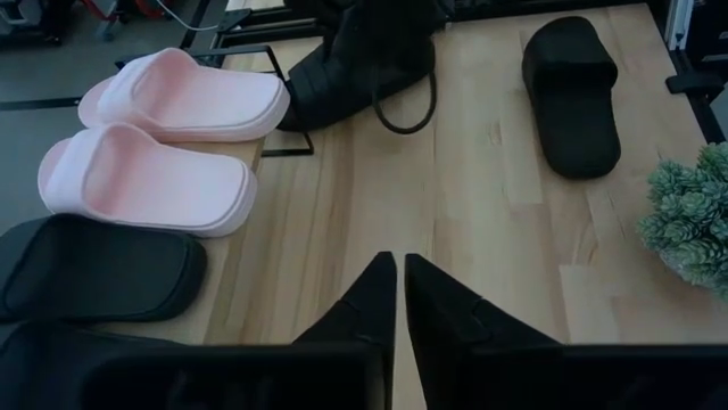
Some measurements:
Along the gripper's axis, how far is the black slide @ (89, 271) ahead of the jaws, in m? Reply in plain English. The black slide @ (89, 271) lies ahead of the gripper tips, along the gripper axis, by 0.171 m.
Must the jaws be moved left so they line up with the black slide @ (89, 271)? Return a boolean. true
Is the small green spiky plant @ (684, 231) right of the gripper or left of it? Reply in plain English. To center on the small green spiky plant @ (684, 231), the arm must translate right.
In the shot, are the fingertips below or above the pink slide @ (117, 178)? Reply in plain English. The fingertips appear below the pink slide @ (117, 178) in the shot.
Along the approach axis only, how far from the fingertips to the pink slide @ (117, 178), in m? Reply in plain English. In the pointing direction, the distance still to close between the jaws and the pink slide @ (117, 178) is 0.233 m.
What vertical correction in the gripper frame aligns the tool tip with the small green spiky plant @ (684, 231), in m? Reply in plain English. The TCP, moving up or down in the gripper frame to center on the small green spiky plant @ (684, 231), needs to go 0.072 m down.
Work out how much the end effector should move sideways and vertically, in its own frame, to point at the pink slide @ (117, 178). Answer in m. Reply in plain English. To line the gripper up with the pink slide @ (117, 178) in its own frame, it should move 0.244 m to the left and 0.035 m down.
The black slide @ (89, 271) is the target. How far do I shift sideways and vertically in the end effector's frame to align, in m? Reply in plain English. The sideways and vertical offset from the gripper's axis to the black slide @ (89, 271) is 0.243 m to the left and 0.098 m down.
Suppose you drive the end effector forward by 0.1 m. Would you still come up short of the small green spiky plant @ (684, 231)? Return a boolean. true
